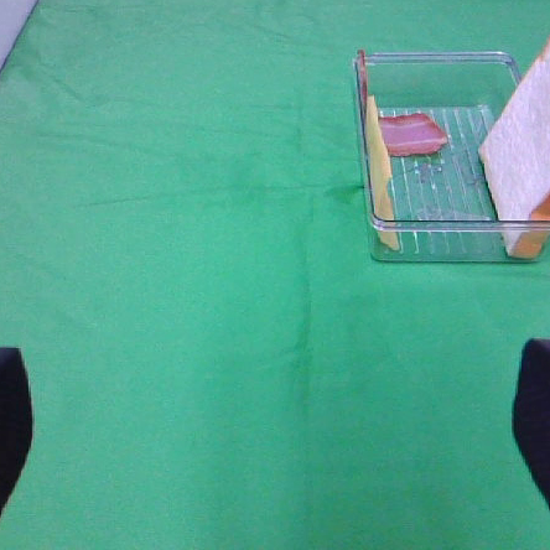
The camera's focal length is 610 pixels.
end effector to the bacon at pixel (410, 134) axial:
40.7 centimeters
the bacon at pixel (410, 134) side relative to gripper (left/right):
right
